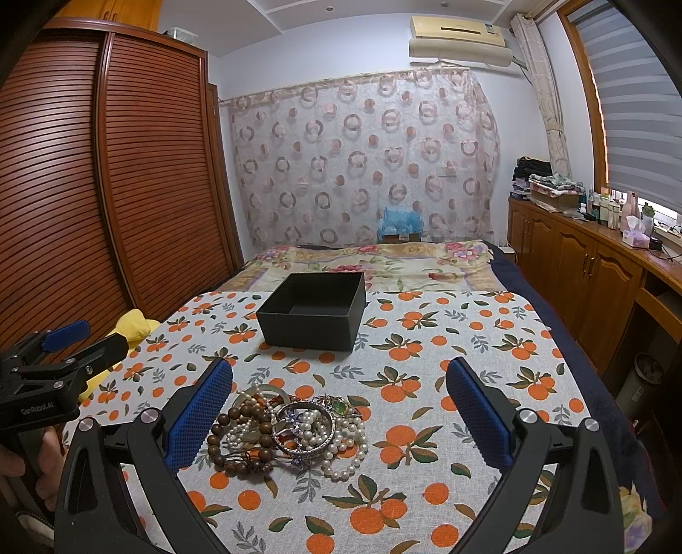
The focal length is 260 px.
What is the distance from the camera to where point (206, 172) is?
1.204 m

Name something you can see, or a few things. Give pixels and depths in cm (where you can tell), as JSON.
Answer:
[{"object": "silver bangle", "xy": [305, 426]}, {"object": "table", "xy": [490, 341], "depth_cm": 30.5}, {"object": "box", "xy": [313, 311]}, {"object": "brown bead bracelet", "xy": [239, 439]}]

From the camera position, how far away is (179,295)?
1045mm

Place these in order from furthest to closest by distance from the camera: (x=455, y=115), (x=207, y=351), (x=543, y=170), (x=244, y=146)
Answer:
(x=244, y=146), (x=455, y=115), (x=543, y=170), (x=207, y=351)

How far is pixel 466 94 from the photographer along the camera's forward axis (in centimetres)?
152.0

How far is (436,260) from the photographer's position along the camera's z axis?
132.3 centimetres

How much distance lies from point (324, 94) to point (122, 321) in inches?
84.20

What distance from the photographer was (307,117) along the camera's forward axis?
1.866m

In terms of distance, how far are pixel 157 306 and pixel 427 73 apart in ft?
7.938

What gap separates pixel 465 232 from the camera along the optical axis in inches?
78.95

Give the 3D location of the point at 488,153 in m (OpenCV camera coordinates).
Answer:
(1.219, -1.099, 1.690)

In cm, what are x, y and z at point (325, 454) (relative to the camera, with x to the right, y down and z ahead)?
(-1.3, 14.6, 19.7)

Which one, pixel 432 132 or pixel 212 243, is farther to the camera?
pixel 432 132

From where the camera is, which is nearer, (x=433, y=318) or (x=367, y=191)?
(x=433, y=318)

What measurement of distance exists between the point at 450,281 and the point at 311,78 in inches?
78.35

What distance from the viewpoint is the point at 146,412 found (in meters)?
0.061

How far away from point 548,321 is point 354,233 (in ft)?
5.786

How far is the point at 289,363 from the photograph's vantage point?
1.073ft
